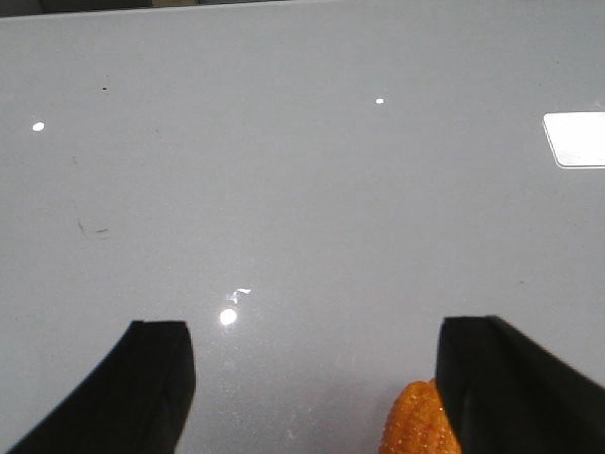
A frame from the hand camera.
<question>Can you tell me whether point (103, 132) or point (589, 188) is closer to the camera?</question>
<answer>Point (589, 188).</answer>
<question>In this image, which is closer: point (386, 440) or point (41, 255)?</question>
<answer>Point (386, 440).</answer>
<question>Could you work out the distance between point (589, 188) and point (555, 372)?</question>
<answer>Approximately 40.4 centimetres.</answer>
